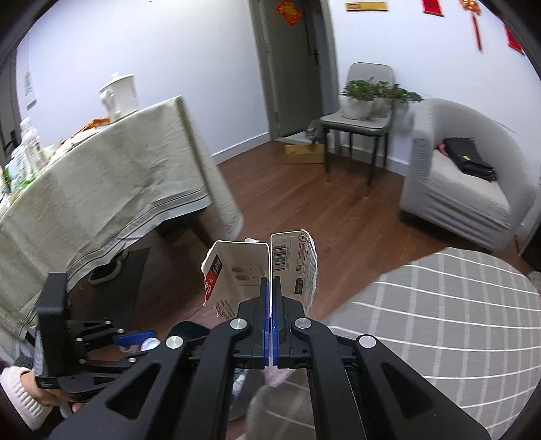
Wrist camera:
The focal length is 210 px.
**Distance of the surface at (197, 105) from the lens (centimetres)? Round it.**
150 centimetres.

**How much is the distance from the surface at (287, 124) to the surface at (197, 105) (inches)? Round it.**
44 inches.

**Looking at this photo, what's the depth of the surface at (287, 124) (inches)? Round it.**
88 inches.

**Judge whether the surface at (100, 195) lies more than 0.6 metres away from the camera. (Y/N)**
N.

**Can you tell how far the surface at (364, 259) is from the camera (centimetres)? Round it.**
85 centimetres.

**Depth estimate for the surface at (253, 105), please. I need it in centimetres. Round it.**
189 centimetres.

